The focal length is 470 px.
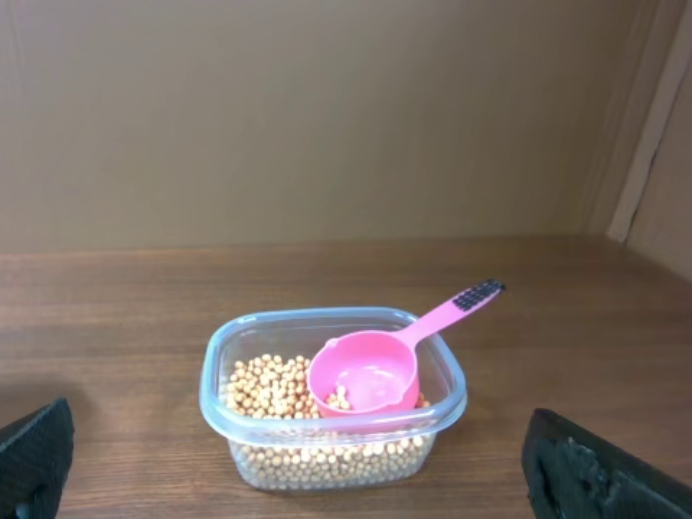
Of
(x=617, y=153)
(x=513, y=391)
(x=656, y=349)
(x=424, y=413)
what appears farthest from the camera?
(x=617, y=153)

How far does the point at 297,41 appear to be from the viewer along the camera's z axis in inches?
20.85

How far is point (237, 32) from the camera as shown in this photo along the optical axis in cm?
51.2

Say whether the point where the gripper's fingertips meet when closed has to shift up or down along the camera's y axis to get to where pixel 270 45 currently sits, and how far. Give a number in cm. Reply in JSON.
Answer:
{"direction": "up", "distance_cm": 27.9}

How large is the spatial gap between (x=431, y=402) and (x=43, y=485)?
270 millimetres

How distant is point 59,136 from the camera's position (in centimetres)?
51.8

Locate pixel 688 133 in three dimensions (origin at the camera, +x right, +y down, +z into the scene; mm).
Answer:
(420, -156, 617)

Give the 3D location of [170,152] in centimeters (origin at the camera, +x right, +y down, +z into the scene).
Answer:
(-21.5, -13.2, 55.3)

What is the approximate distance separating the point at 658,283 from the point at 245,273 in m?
0.494

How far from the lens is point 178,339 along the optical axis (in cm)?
42.4

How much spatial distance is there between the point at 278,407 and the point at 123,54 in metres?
0.428

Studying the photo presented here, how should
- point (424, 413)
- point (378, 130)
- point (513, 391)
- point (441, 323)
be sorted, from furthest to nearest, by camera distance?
point (378, 130), point (513, 391), point (441, 323), point (424, 413)

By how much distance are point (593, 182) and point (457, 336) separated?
1.250 feet

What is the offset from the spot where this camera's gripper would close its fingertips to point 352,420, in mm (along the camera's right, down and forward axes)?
(13, 51, 156)

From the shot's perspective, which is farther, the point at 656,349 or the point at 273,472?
the point at 656,349

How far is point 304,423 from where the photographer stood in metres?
0.246

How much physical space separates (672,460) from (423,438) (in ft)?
0.641

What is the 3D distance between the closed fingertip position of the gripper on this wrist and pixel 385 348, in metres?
0.242

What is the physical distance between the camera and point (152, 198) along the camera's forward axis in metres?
0.572

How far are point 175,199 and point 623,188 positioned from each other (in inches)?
24.62

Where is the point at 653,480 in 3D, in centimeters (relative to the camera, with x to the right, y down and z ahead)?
(4.3, 3.1, 6.9)

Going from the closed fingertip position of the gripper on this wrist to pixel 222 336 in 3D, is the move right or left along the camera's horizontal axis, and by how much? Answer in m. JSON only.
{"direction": "left", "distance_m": 0.075}

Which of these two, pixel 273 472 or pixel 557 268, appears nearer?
pixel 273 472

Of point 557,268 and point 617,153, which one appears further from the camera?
point 617,153

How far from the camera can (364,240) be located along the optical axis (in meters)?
0.659

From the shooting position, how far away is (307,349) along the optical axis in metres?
0.348

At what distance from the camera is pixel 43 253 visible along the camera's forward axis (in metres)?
0.567
